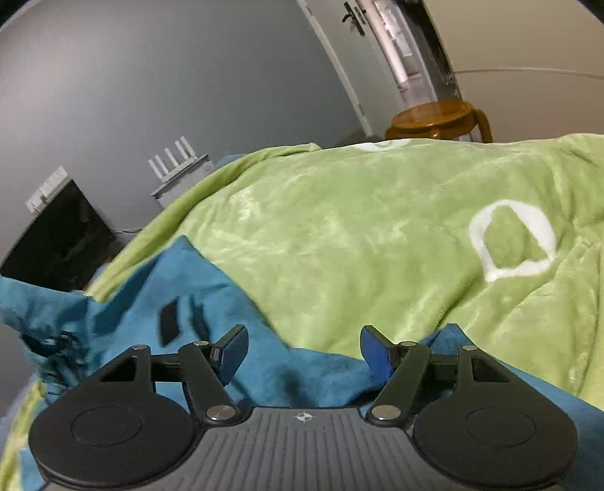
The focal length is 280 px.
Camera-to-wooden stool located at (438, 117) range?

~0.846 metres.

What's the z-distance of the spot at (75, 207) from the camera?

~1.254 metres.

what is distance between the wooden stool located at (438, 117) and the green blanket located at (378, 234)

~0.838 metres.

how far is it the white router located at (181, 170) to the spot at (294, 183)

~1.547 metres.

Which one is farther, camera-wise: the white router located at (181, 170) or the green blanket located at (378, 234)?

The white router.

What distance separates the spot at (472, 71) from the camera?

~0.806 metres.

